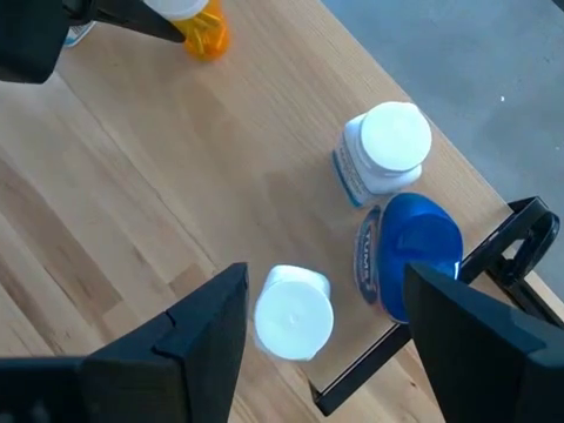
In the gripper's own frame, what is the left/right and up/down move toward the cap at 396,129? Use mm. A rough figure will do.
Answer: right by 44 and up by 26
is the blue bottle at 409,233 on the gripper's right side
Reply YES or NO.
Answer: YES
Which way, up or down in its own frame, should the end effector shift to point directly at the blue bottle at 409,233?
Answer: down
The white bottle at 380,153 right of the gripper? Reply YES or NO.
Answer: YES
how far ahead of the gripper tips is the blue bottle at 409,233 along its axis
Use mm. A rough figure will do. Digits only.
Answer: 79
